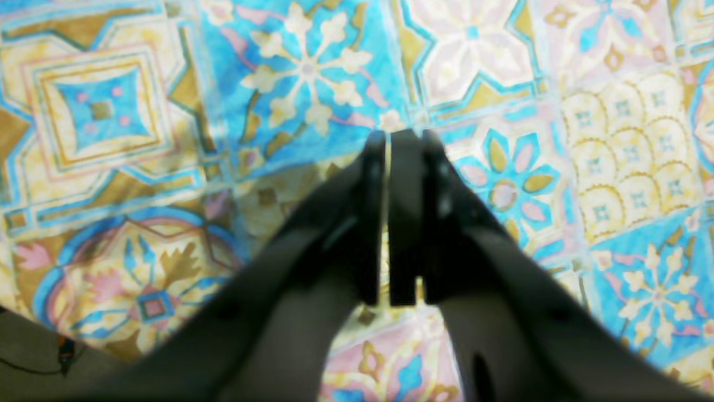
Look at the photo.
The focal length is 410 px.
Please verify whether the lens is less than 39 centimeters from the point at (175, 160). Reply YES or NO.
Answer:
YES.
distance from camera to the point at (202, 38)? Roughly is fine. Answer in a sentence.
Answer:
The camera sees the point at (202, 38) at a depth of 20 centimeters.
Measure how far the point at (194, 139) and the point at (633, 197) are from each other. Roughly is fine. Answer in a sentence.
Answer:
A straight line from the point at (194, 139) to the point at (633, 197) would be 25 centimeters long.
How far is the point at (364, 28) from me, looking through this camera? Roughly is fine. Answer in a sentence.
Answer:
Relative to the camera, the point at (364, 28) sits at a depth of 21 centimeters.
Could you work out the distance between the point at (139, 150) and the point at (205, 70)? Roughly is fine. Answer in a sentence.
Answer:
Measured in 3D, the distance from the point at (139, 150) to the point at (205, 70) is 5 centimeters.
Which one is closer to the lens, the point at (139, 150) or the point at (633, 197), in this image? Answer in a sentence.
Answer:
Looking at the point at (139, 150) and the point at (633, 197), the camera sits closer to the point at (139, 150).
